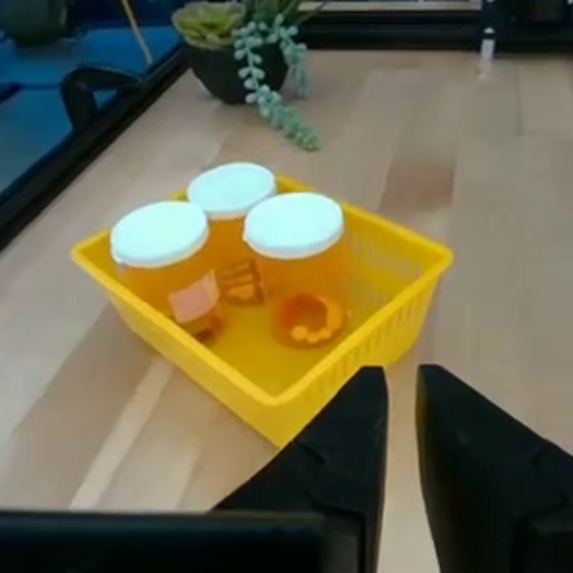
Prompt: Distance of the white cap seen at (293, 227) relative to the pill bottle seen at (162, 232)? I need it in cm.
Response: 6.2 centimetres

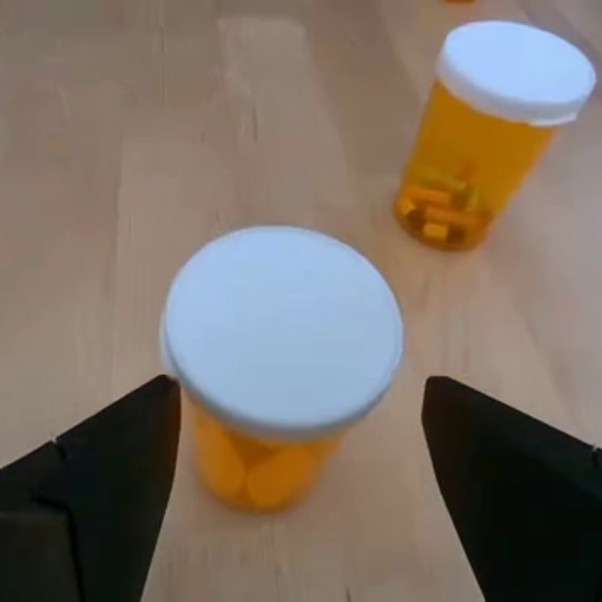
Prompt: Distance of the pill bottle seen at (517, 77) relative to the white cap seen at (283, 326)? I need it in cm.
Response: 11.7 centimetres

